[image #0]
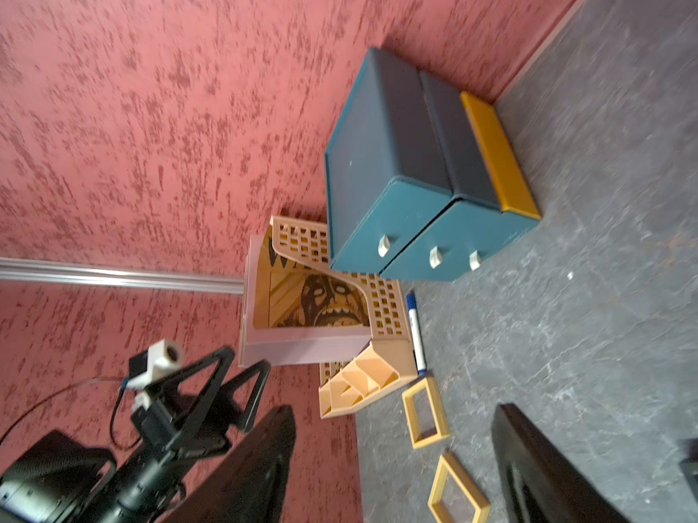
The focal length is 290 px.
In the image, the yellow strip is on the right.
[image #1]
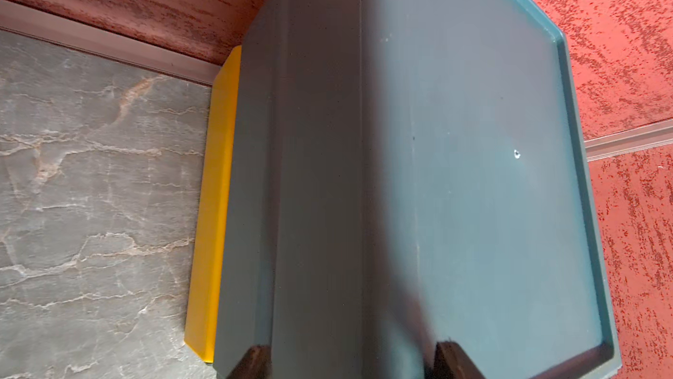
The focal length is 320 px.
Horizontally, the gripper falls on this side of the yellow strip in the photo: right
